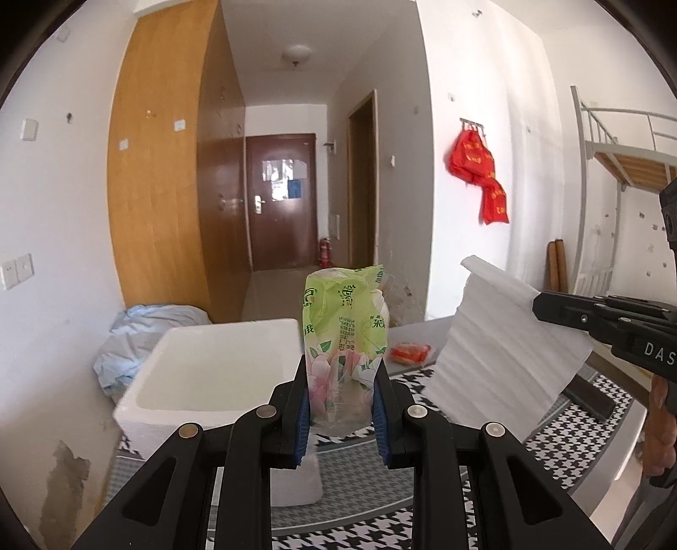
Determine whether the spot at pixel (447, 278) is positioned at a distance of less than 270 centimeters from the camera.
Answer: Yes
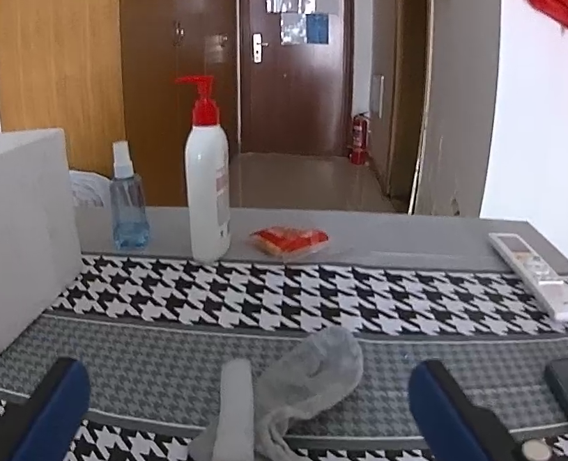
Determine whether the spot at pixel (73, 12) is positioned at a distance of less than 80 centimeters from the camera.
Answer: No
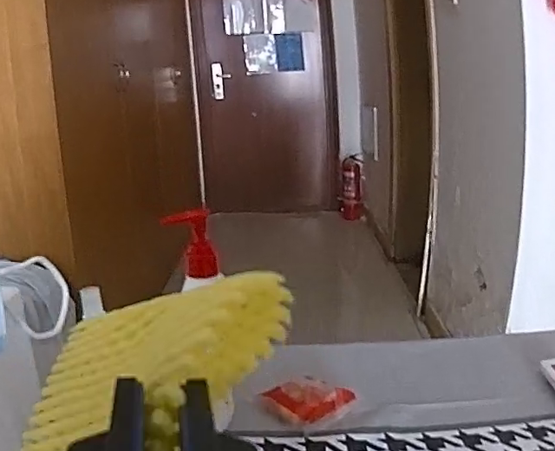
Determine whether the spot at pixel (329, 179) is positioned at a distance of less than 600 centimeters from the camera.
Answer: Yes
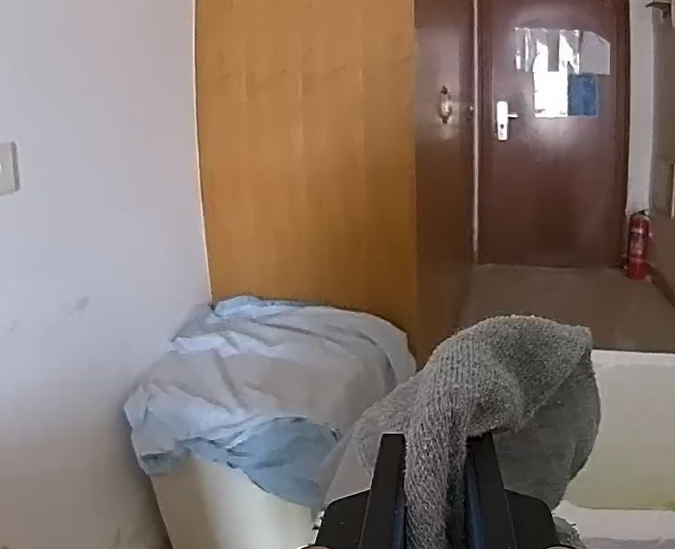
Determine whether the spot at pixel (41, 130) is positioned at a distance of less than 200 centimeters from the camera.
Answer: Yes
